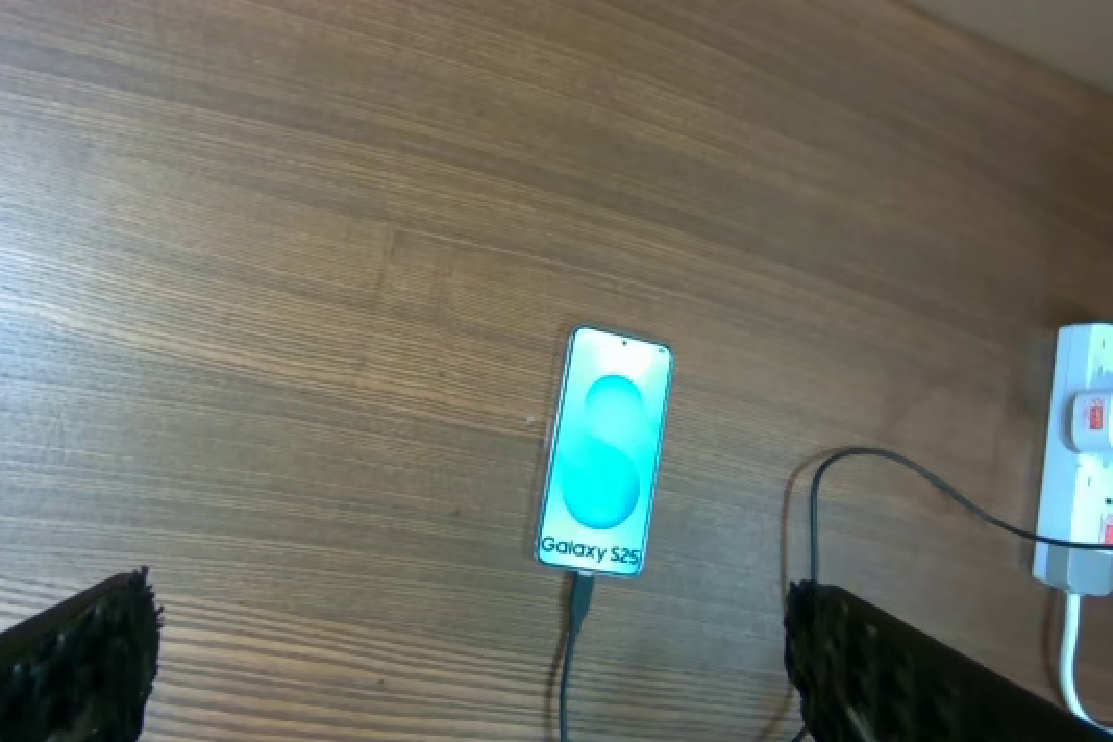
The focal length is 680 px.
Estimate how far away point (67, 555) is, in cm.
33.7
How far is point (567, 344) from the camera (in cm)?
42.0
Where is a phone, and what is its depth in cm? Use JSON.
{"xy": [605, 438], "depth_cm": 41.5}
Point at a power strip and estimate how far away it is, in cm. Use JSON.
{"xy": [1082, 490], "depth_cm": 50.4}
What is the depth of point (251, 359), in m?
0.37
